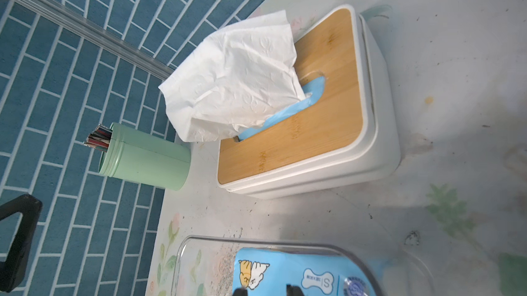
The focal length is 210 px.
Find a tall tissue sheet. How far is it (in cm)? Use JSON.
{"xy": [234, 82], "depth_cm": 17.1}
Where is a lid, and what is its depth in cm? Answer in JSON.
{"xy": [328, 126], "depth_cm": 15.5}
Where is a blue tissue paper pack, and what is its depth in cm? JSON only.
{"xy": [334, 283], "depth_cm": 12.8}
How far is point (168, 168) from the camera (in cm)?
46.0
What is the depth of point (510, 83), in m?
0.142
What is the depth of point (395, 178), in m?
0.179
